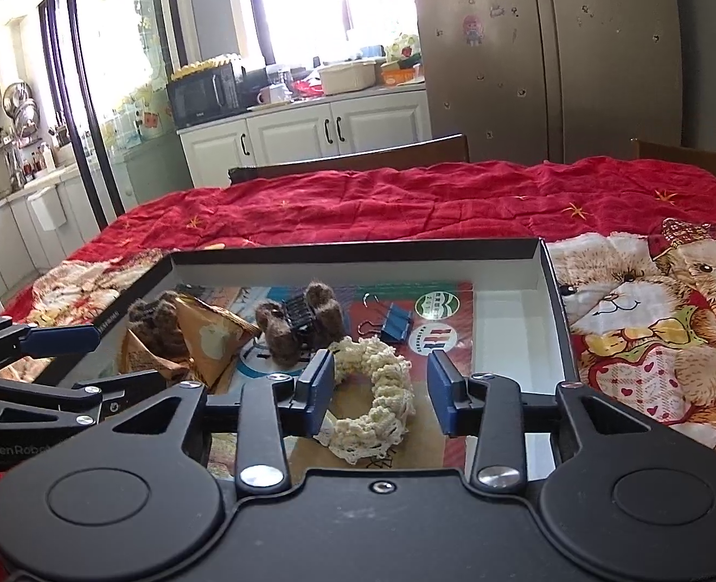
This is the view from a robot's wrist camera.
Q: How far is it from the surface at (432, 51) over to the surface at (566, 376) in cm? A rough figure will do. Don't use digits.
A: one hundred twenty-two centimetres
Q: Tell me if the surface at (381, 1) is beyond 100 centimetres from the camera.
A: yes
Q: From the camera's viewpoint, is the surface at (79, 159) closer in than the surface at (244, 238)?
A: no
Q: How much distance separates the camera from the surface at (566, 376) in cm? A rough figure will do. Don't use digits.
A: sixteen centimetres
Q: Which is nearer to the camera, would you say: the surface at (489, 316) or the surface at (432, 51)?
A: the surface at (489, 316)
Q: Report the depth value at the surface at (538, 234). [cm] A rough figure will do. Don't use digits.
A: thirty-three centimetres
